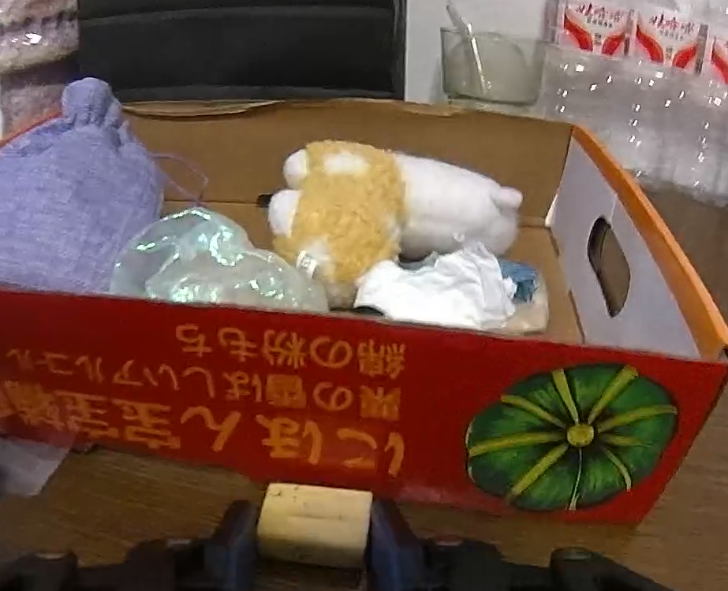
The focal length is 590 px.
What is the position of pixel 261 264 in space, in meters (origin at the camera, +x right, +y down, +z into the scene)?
(-0.033, -0.010, 0.186)

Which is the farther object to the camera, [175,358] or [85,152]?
[85,152]

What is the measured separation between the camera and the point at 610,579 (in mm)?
77

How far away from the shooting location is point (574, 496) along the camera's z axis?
161 millimetres

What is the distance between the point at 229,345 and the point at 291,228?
0.328 ft

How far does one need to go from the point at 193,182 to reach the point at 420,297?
0.741 feet

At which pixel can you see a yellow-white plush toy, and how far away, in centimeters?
(375, 202), 25.7 centimeters

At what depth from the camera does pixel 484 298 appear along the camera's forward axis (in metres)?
0.20

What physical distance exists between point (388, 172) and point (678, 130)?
0.31 meters

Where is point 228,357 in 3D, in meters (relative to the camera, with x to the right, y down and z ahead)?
(-0.035, 0.016, 0.148)

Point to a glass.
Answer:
(486, 61)

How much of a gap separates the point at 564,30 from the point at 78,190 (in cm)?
37.0

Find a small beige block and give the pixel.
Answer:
(312, 518)

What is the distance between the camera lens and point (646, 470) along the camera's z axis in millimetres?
151

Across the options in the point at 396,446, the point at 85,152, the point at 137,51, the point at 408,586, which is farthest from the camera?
the point at 137,51

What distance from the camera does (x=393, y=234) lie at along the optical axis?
254mm

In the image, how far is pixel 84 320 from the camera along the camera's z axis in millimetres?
148

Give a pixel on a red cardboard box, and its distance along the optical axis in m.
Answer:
[281, 407], 0.157 m

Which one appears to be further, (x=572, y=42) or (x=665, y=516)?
(x=572, y=42)

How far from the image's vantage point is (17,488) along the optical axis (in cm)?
16.8

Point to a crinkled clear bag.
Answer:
(218, 265)

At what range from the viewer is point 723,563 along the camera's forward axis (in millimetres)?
155
